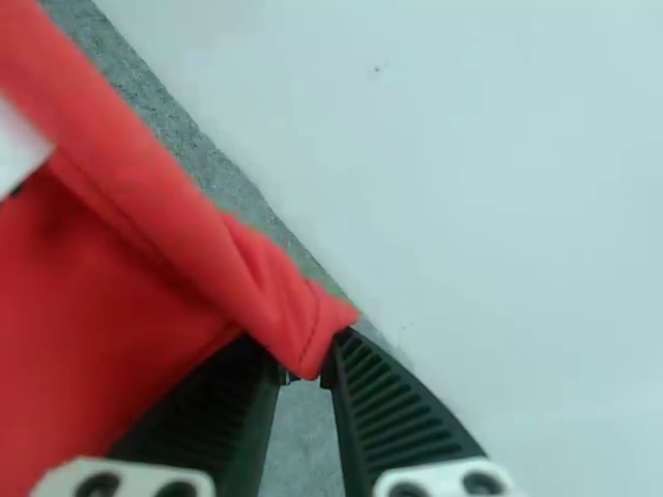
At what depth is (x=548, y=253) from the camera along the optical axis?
36.5cm

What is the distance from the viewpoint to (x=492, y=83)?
0.29 meters

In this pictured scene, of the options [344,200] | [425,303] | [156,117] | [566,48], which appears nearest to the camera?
[566,48]

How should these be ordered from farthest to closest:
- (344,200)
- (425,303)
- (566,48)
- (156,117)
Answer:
(425,303) > (344,200) > (156,117) > (566,48)

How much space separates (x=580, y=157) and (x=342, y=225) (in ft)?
0.59

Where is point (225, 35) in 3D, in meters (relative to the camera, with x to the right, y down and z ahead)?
(-0.076, -0.139, 0.305)

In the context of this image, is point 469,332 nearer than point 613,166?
No

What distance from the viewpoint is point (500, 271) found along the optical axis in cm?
38.6

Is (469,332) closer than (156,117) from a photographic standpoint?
No

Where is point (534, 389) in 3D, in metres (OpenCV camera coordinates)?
(0.198, 0.145, 0.482)

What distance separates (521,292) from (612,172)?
125mm

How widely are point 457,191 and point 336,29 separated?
0.14 metres

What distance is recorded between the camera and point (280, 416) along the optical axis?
0.32 metres

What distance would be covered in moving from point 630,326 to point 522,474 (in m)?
0.26

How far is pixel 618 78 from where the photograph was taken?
0.27 metres

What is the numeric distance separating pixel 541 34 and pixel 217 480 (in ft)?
0.93

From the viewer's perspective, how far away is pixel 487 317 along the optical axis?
0.42 metres

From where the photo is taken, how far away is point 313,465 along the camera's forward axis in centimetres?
33.1

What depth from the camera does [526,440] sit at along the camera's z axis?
532 millimetres

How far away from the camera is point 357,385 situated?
0.10 meters

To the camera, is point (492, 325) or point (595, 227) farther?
point (492, 325)

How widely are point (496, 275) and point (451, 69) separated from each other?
0.583 ft

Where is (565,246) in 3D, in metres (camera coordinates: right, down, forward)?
(0.171, -0.002, 0.358)
